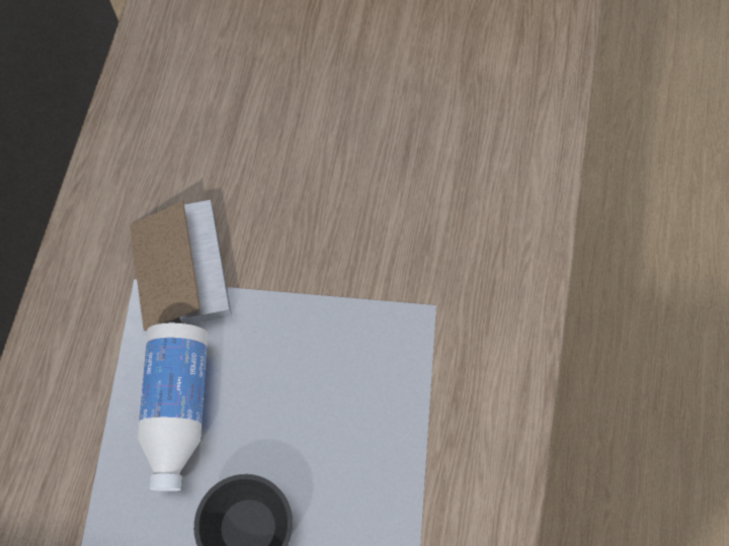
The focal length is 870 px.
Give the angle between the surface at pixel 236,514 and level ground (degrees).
roughly 0 deg

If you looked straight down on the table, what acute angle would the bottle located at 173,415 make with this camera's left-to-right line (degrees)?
roughly 90 deg

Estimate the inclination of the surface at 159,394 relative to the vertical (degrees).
roughly 78 deg

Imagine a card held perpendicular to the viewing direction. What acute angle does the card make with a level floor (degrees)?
roughly 21 deg

